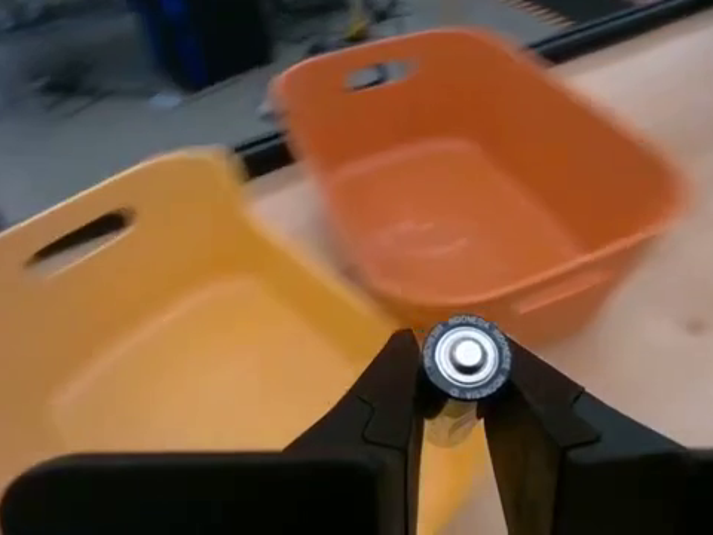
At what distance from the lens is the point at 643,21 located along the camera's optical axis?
0.44m

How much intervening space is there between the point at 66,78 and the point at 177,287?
2.59m

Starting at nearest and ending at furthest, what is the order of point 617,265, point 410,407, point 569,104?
1. point 410,407
2. point 617,265
3. point 569,104

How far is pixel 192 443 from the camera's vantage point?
22.1 centimetres

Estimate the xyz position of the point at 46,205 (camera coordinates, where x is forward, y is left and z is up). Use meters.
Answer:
(1.751, 1.052, 0.210)

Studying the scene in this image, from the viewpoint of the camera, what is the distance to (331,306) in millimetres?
224

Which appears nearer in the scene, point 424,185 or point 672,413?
point 672,413

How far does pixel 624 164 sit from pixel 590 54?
26.3 centimetres

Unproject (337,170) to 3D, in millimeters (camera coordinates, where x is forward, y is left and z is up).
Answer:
(329, 12, 66)

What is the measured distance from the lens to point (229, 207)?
252mm

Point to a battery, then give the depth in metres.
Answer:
(464, 357), 0.073 metres

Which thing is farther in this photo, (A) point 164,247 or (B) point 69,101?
(B) point 69,101

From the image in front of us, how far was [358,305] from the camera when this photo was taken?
20.6 cm

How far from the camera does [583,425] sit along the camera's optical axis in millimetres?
62

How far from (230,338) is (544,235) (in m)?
0.19

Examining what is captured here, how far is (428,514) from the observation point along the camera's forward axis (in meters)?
0.18

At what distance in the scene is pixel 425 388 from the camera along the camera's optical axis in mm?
79

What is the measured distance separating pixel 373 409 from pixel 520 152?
0.27 metres
